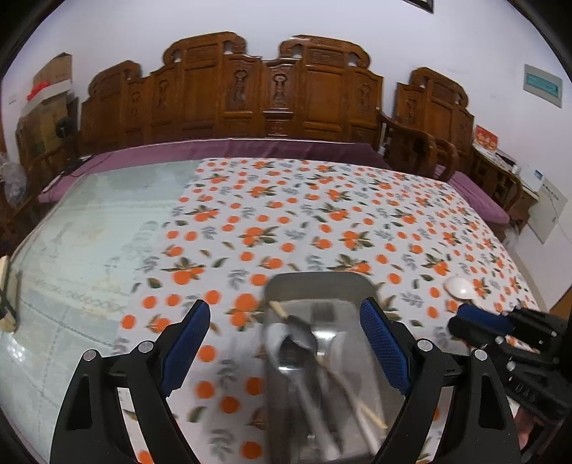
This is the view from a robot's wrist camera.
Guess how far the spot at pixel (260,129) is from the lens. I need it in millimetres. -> 1093
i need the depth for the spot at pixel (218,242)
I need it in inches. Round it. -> 13
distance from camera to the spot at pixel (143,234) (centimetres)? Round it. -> 34
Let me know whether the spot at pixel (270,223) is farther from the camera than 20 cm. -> yes
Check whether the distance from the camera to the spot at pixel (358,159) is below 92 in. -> yes
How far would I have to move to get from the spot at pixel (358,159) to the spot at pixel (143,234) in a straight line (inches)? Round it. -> 37
